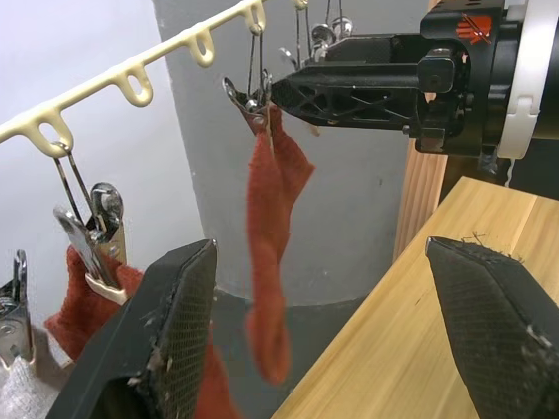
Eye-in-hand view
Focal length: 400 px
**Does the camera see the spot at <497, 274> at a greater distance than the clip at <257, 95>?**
nope

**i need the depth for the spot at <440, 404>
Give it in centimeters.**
about 27.8 centimeters

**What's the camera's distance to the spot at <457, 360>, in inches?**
about 3.4 inches

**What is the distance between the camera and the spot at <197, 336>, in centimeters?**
about 7.8 centimeters

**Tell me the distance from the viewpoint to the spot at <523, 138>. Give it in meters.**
about 0.141 meters

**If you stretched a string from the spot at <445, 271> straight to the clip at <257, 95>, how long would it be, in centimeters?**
about 10.3 centimeters

